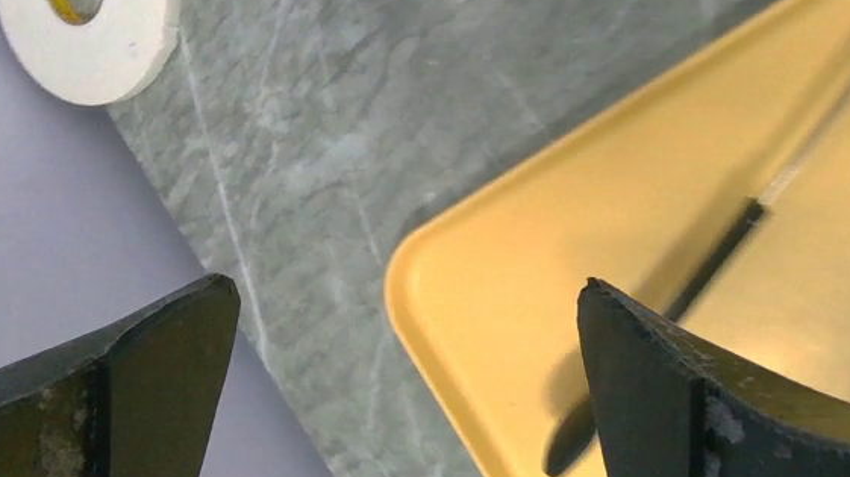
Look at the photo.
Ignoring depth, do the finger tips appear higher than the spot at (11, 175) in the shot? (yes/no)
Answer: No.
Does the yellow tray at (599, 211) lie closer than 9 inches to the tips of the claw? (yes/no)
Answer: Yes.
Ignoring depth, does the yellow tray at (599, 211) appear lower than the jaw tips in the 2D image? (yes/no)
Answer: No.
